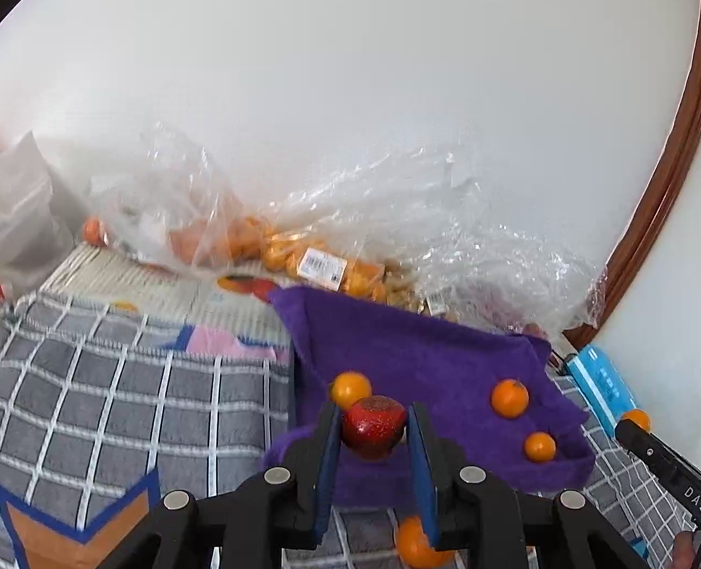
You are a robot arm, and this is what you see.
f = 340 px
**Question:** Is the camera more than 0.83 meters away from the surface at (x=549, y=223)?
A) No B) Yes
**Answer:** A)

**Question:** What is the distance between the camera and the surface at (x=229, y=212)?
A) 0.33 meters B) 0.60 meters
**Answer:** A)

**Question:** What is the direct line distance between the surface at (x=569, y=189) and the surface at (x=549, y=223)?
A) 0.11 meters B) 0.08 meters C) 0.16 meters
**Answer:** B)

